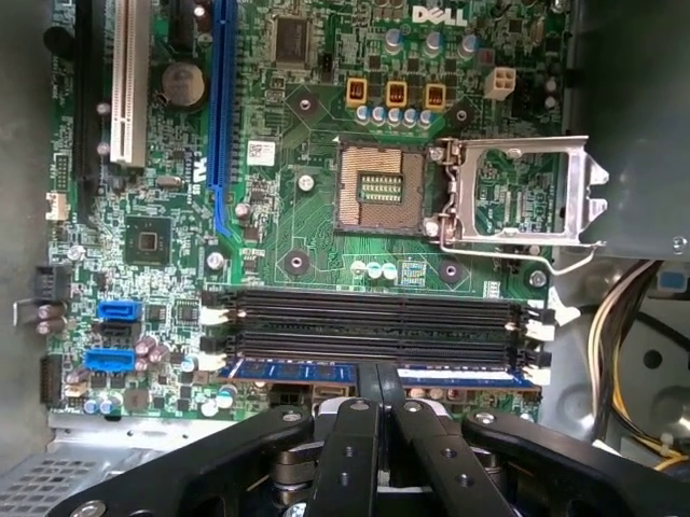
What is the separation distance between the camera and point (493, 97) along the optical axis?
201mm

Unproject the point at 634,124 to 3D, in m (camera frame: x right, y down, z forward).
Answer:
(0.114, -0.055, 0.166)

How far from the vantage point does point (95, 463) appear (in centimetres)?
19.8

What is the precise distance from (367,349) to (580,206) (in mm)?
114

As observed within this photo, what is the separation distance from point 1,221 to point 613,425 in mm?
301

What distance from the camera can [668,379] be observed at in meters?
0.223

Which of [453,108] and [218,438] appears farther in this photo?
[453,108]

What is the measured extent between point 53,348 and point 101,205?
0.074 m

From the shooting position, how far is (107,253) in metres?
0.202

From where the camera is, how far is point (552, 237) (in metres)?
0.183

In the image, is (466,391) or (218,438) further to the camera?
(466,391)

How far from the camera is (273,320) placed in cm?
20.1

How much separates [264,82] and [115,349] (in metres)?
0.145

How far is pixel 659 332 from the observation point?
8.71 inches

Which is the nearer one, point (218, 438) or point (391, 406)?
point (218, 438)

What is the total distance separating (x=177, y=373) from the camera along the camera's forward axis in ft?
0.679

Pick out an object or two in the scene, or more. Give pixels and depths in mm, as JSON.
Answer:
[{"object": "white end latches", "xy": [539, 375], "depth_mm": 193}, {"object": "open CPU socket", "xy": [373, 189], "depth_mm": 203}, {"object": "ram", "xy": [464, 377], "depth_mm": 184}]

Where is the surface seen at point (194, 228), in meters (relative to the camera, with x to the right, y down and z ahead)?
(-0.072, -0.017, 0.203)
